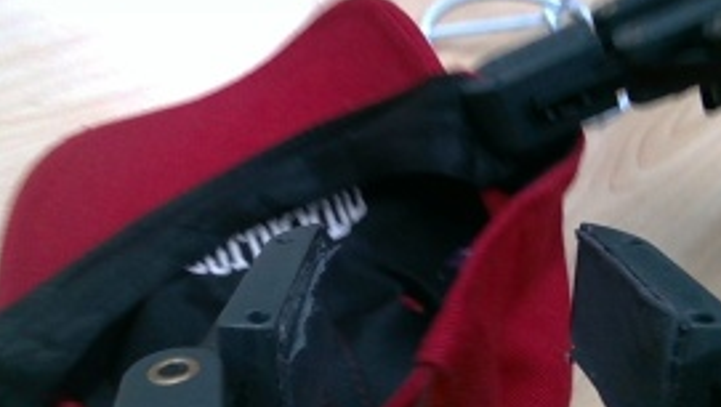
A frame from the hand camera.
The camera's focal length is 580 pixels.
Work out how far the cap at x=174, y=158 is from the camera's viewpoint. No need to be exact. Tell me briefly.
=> I'd estimate 257 mm.
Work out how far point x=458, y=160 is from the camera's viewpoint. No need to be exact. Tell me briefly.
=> About 189 mm from the camera.
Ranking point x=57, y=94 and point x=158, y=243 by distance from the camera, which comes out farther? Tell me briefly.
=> point x=57, y=94
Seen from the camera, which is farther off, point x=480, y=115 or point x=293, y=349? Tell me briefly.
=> Farther: point x=480, y=115
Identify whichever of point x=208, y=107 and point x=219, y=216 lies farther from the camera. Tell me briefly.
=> Point x=208, y=107 is farther.
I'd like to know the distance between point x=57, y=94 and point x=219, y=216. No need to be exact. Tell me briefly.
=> Around 138 mm.
